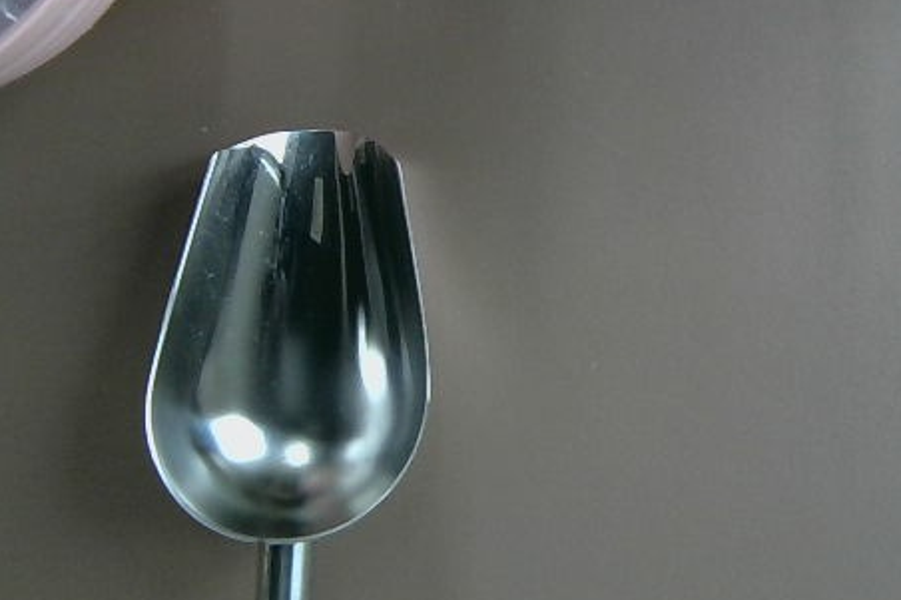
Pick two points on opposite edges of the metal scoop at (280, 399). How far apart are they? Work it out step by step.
Real span ≈ 9.8 cm
Edges: (152, 366), (422, 436)
Apparent span = sqrt((422 - 152)^2 + (436 - 366)^2) = 279 px
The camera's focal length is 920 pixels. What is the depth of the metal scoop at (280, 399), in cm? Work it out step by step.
Depth = focal length * real span / apparent span = 920 * 9.8 / 279 = 32.3 cm
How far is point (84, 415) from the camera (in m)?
0.357
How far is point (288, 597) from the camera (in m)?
0.313
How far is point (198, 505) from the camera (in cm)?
31.3
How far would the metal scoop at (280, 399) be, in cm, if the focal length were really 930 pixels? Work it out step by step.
Depth = focal length * real span / apparent span = 930 * 9.8 / 279 = 32.7 cm
